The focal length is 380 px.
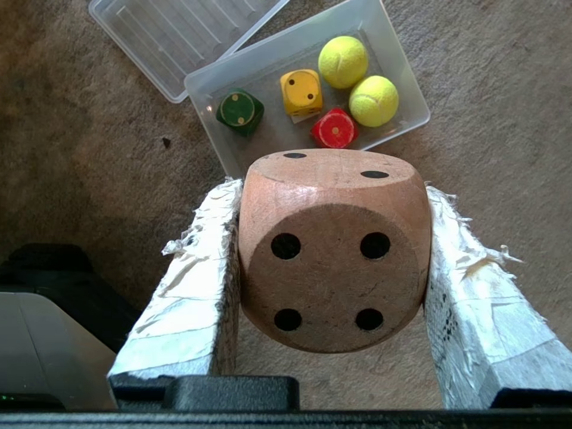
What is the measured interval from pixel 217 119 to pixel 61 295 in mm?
290

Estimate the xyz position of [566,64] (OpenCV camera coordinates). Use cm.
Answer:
(41.1, -22.1, 54.6)

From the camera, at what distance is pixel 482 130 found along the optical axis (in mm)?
554

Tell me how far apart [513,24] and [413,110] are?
0.223m

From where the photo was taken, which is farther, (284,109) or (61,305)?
(284,109)

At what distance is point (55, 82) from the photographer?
1.856ft

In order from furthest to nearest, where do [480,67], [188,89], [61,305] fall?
[480,67] → [188,89] → [61,305]

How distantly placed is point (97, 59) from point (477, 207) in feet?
1.976

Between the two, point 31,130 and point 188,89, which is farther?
point 31,130

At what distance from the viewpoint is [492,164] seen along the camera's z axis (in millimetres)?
557

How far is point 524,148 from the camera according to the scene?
0.555 m

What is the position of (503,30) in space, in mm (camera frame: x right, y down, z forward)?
(317, -267, 545)

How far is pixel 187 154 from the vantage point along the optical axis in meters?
0.567

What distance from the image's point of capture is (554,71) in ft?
1.794

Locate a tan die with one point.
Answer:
(332,248)

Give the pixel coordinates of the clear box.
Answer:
(400,128)

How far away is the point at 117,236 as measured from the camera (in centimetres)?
57.9

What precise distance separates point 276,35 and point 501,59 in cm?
33.2

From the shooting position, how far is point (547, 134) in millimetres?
553
